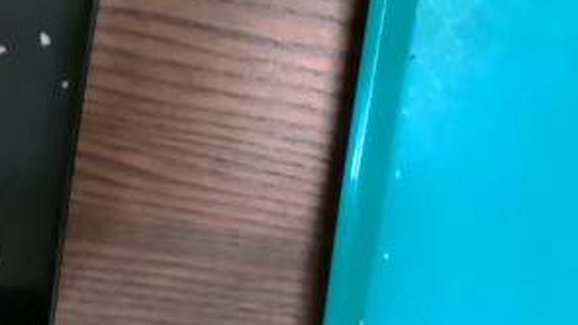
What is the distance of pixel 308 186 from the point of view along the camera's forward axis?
192 mm

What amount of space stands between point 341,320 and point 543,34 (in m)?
0.11

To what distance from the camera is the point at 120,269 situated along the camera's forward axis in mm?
187

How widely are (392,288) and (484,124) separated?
2.29 inches

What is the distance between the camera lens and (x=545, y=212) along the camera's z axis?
20.0 centimetres

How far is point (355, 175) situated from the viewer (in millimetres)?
183

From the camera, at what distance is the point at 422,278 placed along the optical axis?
0.646 feet

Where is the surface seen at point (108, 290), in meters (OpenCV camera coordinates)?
(-0.053, 0.038, 0.187)

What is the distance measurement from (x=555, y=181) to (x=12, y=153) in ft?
0.53

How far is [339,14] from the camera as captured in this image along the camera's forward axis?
7.40 inches

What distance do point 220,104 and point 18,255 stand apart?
0.233 ft

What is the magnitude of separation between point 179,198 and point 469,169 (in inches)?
3.48

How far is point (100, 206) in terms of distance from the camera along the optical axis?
18.5 centimetres

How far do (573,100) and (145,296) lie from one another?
0.14 metres

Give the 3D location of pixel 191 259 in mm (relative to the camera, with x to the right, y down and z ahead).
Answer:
(-29, 29, 189)

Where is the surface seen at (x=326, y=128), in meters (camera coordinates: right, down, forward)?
(0.011, -0.010, 0.191)

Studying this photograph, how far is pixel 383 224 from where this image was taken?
193mm

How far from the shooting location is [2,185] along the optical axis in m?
0.18
